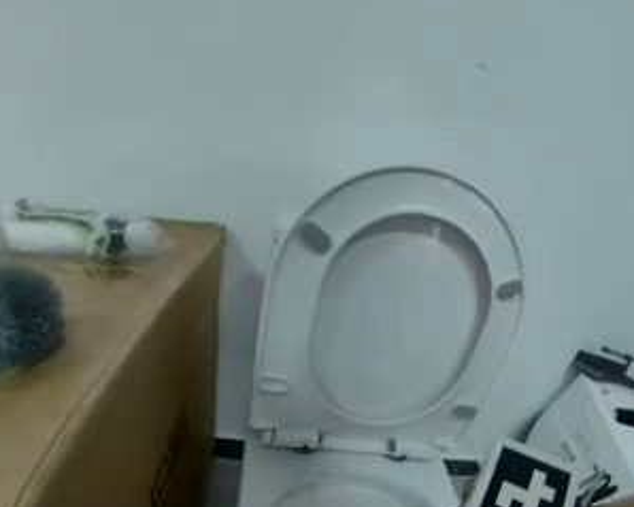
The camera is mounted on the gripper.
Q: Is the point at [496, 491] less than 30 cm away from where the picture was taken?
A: yes
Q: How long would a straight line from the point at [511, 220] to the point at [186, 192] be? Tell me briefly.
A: Roughly 62.3 cm.
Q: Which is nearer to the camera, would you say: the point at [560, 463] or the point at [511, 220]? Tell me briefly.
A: The point at [560, 463], I think.
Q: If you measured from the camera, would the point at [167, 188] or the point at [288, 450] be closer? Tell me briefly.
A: Looks like the point at [288, 450].
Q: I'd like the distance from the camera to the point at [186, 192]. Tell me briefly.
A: That's 57.4 cm.
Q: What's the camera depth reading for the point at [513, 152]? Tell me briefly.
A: That's 58.9 cm.
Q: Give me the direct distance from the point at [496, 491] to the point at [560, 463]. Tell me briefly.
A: About 5.2 cm, straight-line.
